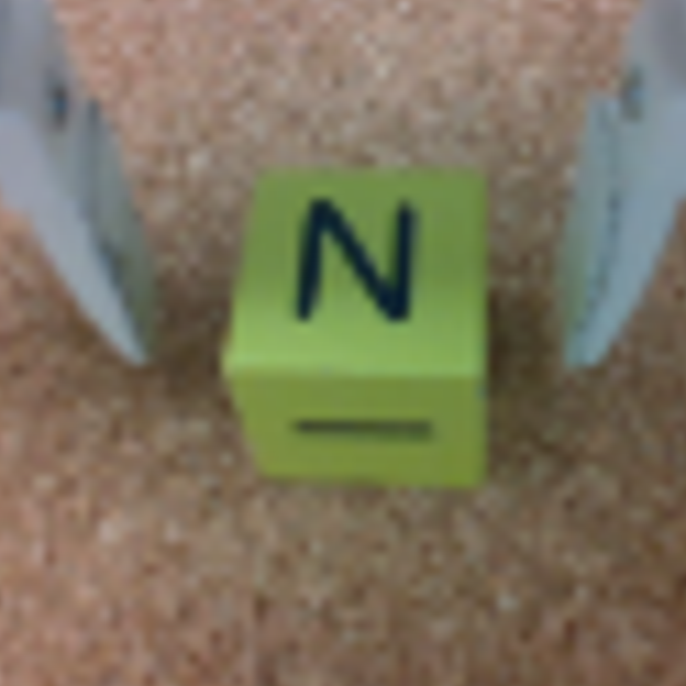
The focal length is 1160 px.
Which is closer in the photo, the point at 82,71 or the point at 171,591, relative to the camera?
the point at 171,591

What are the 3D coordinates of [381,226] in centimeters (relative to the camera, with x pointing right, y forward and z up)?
(0.6, 17.5, 1.8)

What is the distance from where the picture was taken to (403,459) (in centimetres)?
18.1

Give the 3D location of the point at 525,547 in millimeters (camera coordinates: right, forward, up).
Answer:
(27, 172, -30)

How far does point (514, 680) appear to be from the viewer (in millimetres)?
162

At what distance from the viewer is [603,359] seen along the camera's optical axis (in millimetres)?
186

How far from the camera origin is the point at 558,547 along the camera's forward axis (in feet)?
0.562

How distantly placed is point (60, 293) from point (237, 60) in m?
0.060

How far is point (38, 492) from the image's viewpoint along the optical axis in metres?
0.184

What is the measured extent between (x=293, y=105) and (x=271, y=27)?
0.022m

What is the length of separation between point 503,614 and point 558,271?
0.059 metres

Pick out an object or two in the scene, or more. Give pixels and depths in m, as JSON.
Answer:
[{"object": "yellow block", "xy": [370, 326], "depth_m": 0.168}]

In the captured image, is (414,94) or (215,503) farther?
(414,94)

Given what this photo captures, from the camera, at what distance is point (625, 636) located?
0.537 feet

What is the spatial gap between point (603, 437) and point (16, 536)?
0.297 ft

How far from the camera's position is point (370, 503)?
178 millimetres

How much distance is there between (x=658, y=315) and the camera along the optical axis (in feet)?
0.621

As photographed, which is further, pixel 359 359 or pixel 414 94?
pixel 414 94
